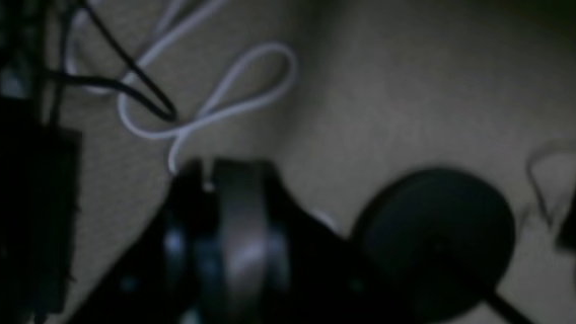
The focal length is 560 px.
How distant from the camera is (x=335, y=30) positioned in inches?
20.65

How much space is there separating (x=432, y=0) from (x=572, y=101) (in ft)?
0.62

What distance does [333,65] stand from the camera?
20.91 inches

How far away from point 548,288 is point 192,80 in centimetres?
45.9

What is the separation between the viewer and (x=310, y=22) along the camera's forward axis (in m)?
0.52

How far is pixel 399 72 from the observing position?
1.798 feet

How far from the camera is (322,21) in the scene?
52.0 centimetres

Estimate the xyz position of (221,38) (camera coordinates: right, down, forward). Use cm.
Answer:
(-5.9, -10.5, 50.2)

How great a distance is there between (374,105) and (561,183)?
23.4 cm

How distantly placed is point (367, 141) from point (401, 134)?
0.113ft

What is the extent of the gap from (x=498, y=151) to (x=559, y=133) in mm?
69

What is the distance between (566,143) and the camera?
609 millimetres

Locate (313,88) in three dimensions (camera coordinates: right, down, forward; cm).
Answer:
(2.2, -6.5, 53.1)

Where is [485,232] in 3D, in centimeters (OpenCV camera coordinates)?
(20.9, 7.7, 60.4)

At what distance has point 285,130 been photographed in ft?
1.75

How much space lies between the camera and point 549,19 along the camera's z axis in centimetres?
57.3

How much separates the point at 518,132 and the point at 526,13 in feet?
0.37

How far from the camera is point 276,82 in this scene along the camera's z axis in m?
0.52
